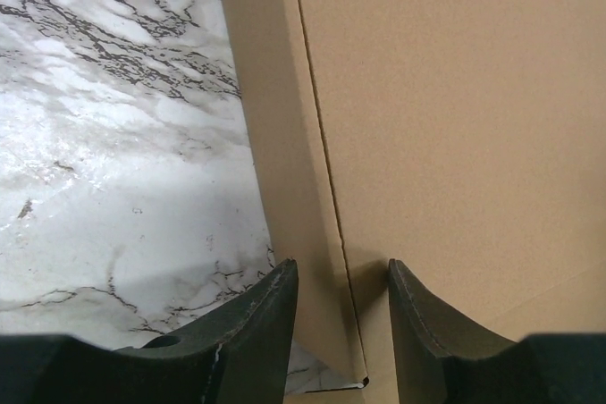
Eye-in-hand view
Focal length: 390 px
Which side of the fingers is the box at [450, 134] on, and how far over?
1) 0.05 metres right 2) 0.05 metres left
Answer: 1)
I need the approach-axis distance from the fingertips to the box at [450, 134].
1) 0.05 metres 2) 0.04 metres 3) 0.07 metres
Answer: 1)
